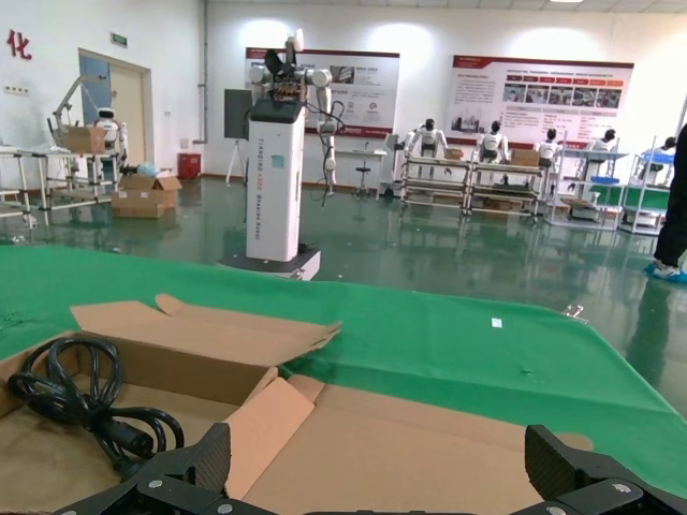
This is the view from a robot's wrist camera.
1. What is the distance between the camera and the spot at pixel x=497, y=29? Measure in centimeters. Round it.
Maybe 611 centimeters.
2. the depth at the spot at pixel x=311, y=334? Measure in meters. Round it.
Close to 0.61 meters.
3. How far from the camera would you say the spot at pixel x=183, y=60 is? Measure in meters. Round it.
Somewhere near 6.57 meters.
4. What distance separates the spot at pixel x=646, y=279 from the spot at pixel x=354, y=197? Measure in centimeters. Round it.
397 centimeters
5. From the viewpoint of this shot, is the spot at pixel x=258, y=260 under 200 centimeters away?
No.
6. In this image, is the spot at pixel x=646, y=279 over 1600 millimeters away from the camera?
Yes.
